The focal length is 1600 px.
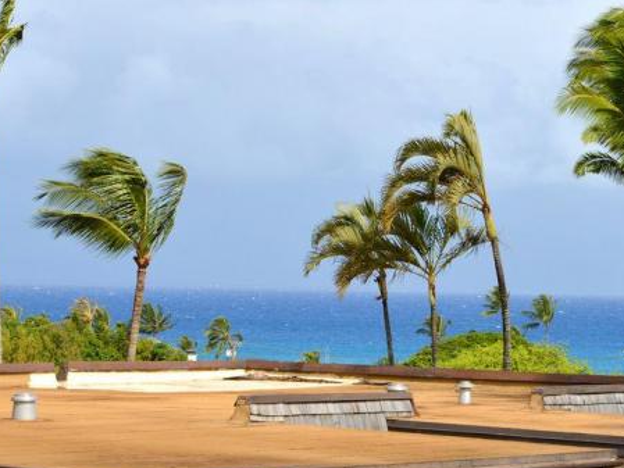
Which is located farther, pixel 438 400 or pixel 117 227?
pixel 117 227

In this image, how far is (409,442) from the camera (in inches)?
626

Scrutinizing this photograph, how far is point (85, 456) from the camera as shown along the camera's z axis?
538 inches

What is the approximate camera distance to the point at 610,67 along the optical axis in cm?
3726

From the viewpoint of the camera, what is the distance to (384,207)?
40492mm

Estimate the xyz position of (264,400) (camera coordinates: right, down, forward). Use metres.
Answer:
(-0.54, 1.90, 18.30)

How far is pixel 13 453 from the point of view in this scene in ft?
45.6

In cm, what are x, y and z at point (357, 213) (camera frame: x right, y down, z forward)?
(133, -61, 4660)

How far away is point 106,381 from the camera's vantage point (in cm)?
3278

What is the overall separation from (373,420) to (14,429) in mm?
4688

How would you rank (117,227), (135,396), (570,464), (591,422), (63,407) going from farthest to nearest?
1. (117,227)
2. (135,396)
3. (63,407)
4. (591,422)
5. (570,464)

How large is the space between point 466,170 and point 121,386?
10814 millimetres

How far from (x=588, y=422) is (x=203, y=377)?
1713cm

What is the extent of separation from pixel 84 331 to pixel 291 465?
67069 millimetres

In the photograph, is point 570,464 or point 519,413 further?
point 519,413

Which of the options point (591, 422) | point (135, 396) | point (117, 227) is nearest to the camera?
point (591, 422)

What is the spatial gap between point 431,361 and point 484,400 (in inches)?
1043

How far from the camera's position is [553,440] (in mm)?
16730

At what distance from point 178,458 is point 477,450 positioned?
2953mm

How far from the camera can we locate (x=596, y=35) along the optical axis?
37.5m

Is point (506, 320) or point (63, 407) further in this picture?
point (506, 320)

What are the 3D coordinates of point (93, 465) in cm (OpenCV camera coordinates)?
(-173, 184, 1275)

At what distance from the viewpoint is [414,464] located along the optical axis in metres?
13.1
